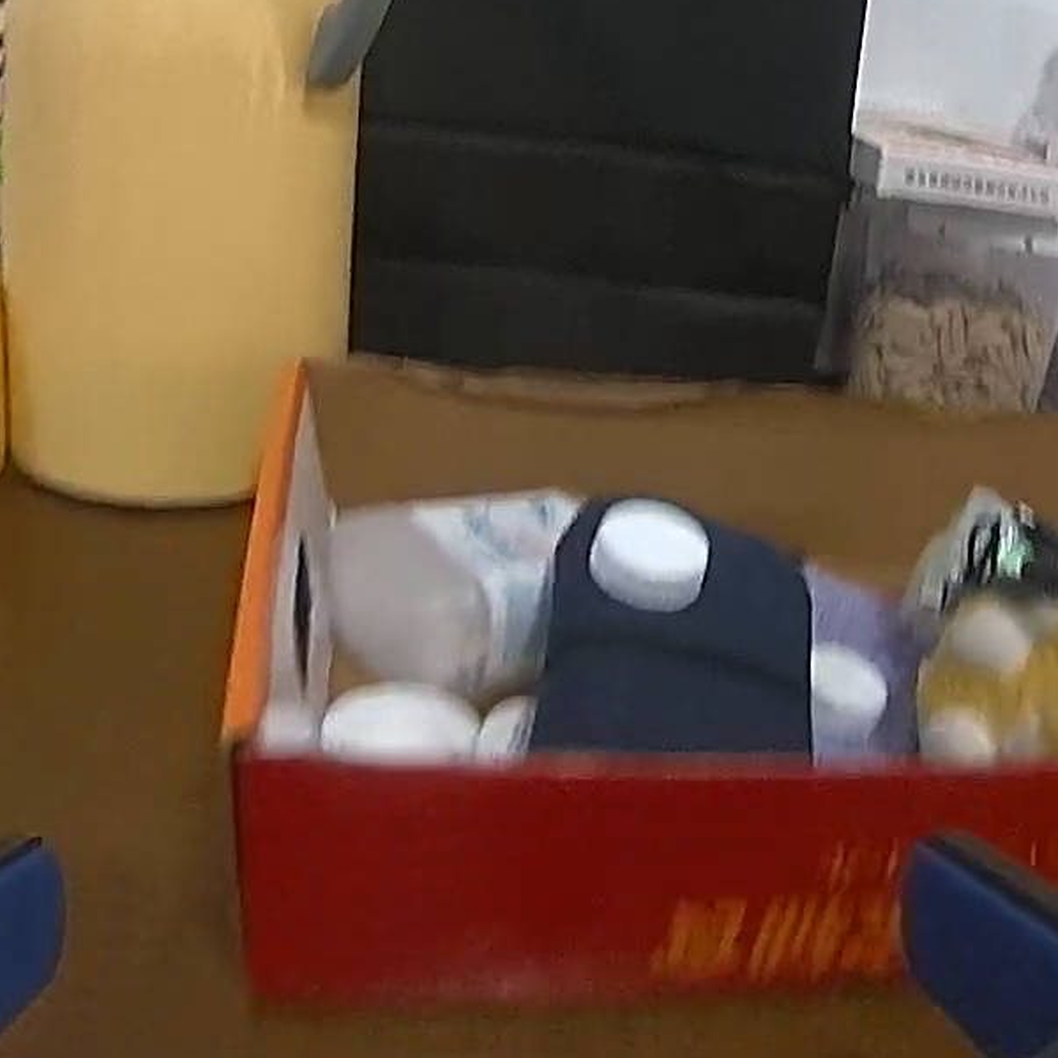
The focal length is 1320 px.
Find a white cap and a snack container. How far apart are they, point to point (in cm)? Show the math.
White cap: at (642, 551), depth ≈ 33.2 cm
Snack container: at (951, 274), depth ≈ 58.9 cm
Gap across the image ≈ 21.8 cm
Depth gap = 58.9 − 33.2 = 25.7 cm
Distance = √(gap across the image² + depth gap²) = √(21.8² + 25.7²) = 33.7 cm
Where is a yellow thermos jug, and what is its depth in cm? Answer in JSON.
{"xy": [184, 136], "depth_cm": 43.7}
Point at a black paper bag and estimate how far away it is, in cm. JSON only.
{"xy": [615, 46], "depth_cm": 56.6}
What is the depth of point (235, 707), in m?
0.248
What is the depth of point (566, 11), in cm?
56.2
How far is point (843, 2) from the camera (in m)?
0.546
